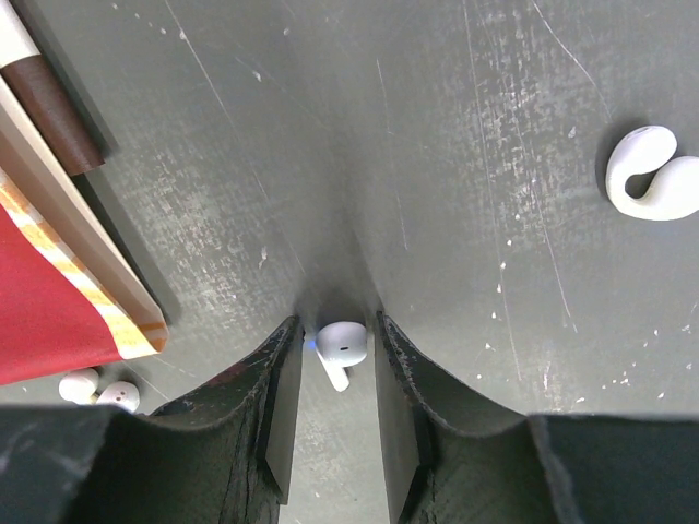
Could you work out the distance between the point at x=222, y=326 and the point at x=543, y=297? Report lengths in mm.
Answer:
Roughly 112 millimeters.
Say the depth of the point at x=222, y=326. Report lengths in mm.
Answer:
Roughly 152 millimeters.
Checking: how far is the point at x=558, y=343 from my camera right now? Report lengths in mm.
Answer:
Roughly 154 millimeters.
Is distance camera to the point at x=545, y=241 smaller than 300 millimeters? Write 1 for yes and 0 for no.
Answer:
1
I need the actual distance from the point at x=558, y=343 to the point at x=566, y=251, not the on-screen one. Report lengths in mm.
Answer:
Roughly 38 millimeters.
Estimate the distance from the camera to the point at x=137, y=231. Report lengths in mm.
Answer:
Roughly 135 millimeters.
